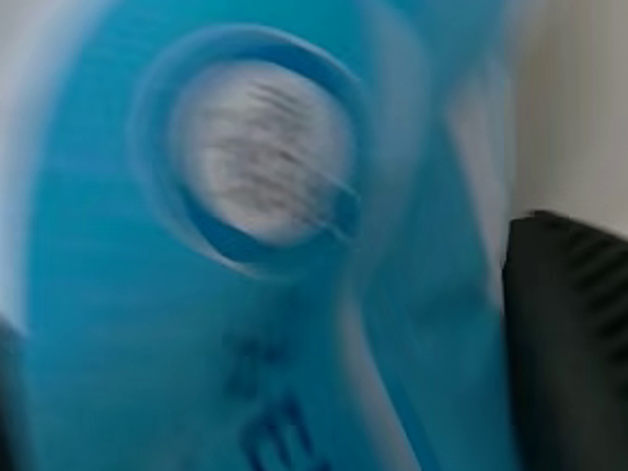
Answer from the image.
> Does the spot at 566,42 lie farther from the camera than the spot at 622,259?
Yes.
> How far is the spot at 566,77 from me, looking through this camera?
About 13.1 cm from the camera.
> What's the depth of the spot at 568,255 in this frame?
The spot at 568,255 sits about 10.2 cm away.
